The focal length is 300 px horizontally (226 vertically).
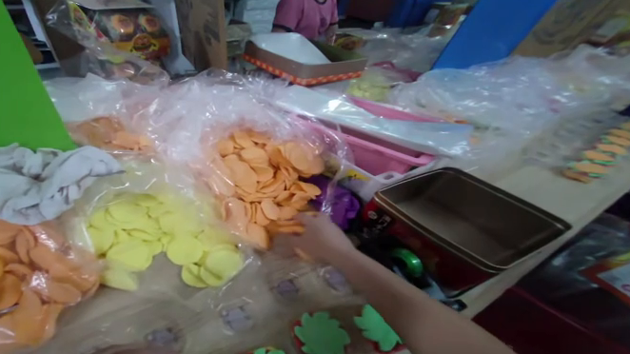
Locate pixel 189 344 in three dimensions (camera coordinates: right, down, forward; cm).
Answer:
(-15.4, 27.9, 33.9)

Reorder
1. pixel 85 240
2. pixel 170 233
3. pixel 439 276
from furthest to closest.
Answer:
1. pixel 439 276
2. pixel 170 233
3. pixel 85 240

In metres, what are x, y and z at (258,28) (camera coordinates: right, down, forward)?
(-0.617, -2.125, 3.228)

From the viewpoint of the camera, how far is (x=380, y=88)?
3.814 feet

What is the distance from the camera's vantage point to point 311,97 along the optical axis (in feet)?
2.373

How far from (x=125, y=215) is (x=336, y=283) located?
357mm

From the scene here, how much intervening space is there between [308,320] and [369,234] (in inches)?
8.92

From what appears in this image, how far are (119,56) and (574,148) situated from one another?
1.352 m

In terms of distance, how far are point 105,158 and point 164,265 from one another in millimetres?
239

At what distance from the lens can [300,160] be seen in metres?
0.599

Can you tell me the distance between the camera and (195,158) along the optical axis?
45.0 cm

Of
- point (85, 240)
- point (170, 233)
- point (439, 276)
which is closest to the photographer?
point (85, 240)

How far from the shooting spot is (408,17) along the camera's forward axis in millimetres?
2309

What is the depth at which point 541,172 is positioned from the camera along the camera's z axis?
95.1 cm

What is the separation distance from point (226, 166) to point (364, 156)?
0.886 feet

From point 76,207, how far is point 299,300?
354 mm

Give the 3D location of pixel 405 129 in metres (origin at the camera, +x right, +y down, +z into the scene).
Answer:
(0.157, -0.116, 0.627)

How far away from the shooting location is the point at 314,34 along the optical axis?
5.220 feet

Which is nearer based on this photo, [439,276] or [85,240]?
[85,240]

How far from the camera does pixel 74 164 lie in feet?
1.000

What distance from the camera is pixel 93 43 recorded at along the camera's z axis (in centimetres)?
74.1
